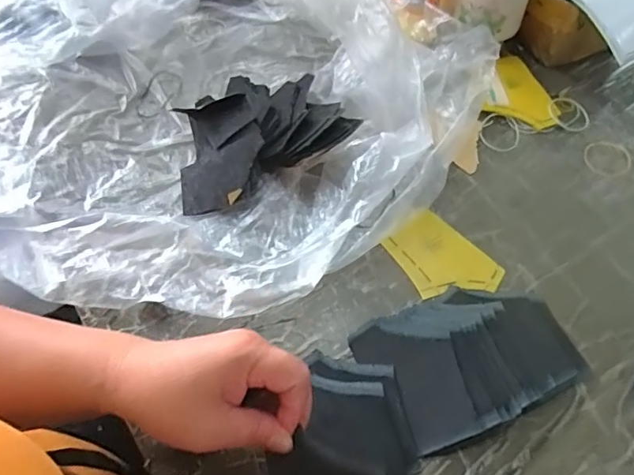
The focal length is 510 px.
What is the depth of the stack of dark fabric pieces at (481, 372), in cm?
41.0
